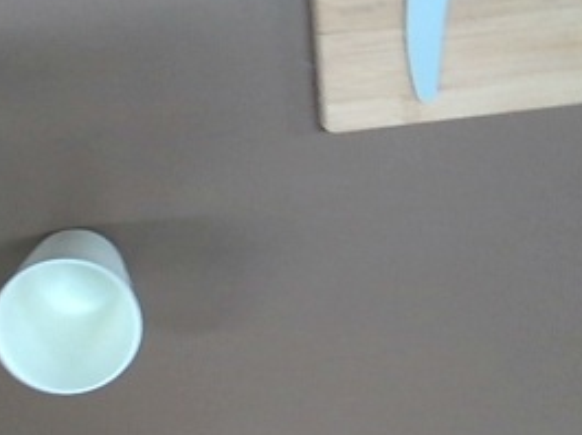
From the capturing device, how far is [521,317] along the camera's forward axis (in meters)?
0.56

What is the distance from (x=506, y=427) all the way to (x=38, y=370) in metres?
0.32

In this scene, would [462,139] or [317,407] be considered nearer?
[462,139]

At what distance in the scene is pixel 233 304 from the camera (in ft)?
1.72

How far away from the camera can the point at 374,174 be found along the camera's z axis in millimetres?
515

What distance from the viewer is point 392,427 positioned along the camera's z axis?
0.57 metres

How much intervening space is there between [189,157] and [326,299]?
12.4 cm

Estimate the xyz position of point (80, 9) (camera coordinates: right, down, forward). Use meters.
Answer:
(-0.116, -0.114, 0.458)

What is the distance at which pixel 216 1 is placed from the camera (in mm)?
470

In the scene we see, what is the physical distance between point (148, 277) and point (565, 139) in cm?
26.1

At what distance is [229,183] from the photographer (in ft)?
1.65

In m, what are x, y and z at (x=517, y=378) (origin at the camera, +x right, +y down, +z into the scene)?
(0.145, 0.106, 0.572)

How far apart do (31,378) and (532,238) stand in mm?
312

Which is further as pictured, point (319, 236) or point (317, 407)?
point (317, 407)

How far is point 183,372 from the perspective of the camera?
21.01 inches

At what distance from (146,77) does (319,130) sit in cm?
10.5

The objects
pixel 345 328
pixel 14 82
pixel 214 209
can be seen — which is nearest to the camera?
pixel 14 82

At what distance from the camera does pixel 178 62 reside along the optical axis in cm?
47.6

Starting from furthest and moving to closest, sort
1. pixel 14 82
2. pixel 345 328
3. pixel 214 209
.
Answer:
pixel 345 328
pixel 214 209
pixel 14 82

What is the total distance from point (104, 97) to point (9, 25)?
65mm

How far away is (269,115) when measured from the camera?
0.49 metres

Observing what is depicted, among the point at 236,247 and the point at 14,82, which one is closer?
the point at 14,82

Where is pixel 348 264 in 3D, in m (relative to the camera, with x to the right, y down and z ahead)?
(0.034, 0.029, 0.529)
